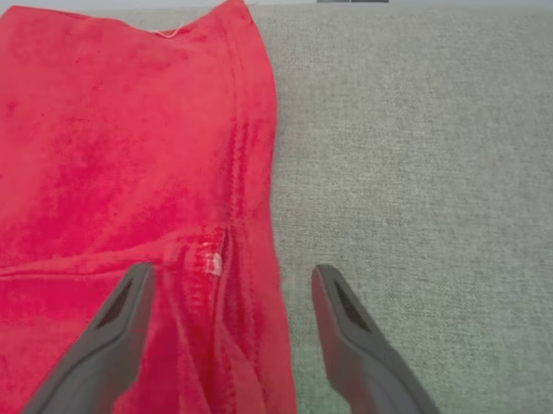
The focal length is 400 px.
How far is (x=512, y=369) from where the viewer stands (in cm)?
14.2

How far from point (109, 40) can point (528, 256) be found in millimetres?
226

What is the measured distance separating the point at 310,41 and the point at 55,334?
20.6 cm

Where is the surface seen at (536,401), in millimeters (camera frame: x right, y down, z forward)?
(84, 63, 137)

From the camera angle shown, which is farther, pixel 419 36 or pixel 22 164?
pixel 419 36

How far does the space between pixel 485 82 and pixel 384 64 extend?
53 mm

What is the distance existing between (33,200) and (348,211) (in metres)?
0.13

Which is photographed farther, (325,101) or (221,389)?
(325,101)

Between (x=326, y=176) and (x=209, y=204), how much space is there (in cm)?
5.7

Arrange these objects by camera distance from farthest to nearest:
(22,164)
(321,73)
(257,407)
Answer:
(321,73), (22,164), (257,407)

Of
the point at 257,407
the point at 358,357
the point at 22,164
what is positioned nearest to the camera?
the point at 358,357

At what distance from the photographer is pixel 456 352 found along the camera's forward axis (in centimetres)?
14.4

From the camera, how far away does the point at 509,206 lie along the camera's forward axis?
7.01 inches

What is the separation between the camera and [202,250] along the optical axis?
136mm

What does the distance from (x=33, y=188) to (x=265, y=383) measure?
0.400 feet

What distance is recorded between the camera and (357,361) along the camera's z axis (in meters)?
0.08

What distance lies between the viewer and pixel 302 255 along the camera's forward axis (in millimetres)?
161

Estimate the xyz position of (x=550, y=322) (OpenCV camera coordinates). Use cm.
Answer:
(9.6, 4.1, 15.1)

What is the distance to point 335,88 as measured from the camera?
8.58 inches

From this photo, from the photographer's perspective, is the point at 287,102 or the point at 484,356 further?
the point at 287,102

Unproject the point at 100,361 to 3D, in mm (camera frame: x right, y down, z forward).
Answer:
(-33, 29, 72)

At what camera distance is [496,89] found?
224 millimetres

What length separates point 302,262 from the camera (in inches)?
6.27
